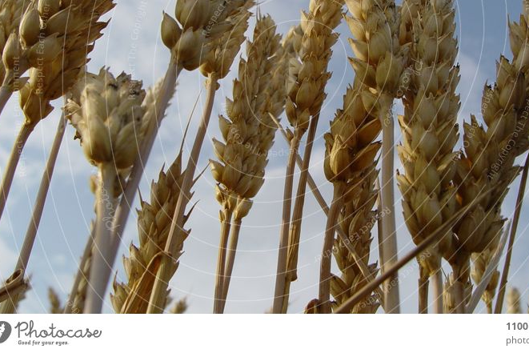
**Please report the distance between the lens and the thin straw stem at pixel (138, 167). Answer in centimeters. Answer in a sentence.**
From the lens, the thin straw stem at pixel (138, 167) is about 26 centimeters away.

